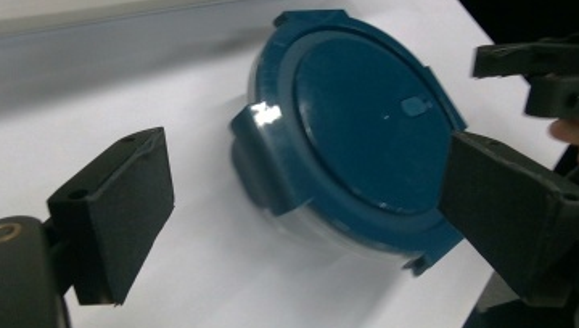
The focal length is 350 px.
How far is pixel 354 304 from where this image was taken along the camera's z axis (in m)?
0.214

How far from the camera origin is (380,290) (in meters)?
0.228

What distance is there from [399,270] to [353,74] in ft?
0.454

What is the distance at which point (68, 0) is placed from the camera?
19.2cm

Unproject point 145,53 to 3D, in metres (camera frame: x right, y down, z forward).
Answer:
(-0.091, -0.070, 0.217)

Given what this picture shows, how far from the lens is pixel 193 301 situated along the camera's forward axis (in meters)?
0.173

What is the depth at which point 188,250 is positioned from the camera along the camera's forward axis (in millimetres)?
181

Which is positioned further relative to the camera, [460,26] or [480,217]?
[460,26]

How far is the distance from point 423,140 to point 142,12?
0.194 meters

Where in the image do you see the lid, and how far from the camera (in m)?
(353, 134), 0.175 m

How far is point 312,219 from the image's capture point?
155 mm

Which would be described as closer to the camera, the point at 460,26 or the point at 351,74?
the point at 351,74

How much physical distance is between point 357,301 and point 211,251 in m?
0.097

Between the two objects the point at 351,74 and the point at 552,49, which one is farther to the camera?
the point at 552,49

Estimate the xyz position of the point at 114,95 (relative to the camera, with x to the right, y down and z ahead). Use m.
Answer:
(-0.100, -0.039, 0.197)

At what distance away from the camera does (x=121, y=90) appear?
0.657ft

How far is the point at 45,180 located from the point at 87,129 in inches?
1.33

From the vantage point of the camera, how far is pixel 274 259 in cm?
20.1
